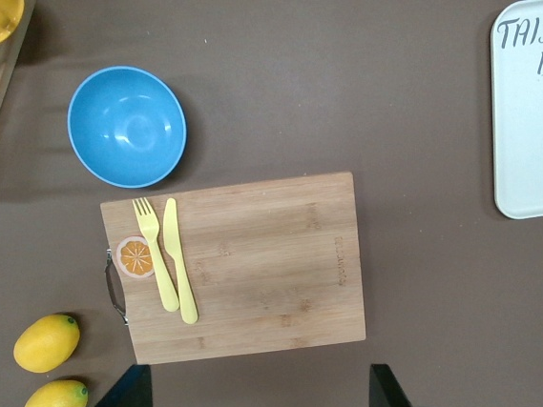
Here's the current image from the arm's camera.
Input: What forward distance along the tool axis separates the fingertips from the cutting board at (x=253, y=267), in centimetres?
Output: 33
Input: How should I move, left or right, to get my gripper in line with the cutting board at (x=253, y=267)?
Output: left
